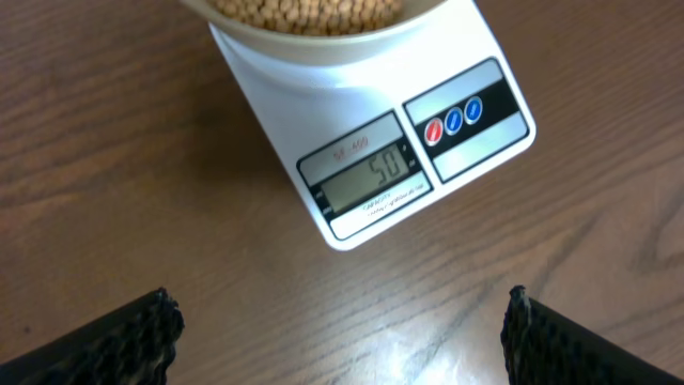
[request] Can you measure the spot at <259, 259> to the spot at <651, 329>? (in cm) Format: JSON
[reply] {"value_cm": 25.9}
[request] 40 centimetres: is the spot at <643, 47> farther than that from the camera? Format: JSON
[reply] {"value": false}
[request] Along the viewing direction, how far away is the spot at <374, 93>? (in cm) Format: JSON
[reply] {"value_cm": 21.2}
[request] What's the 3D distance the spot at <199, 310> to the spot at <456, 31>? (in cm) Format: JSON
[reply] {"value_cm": 23.7}
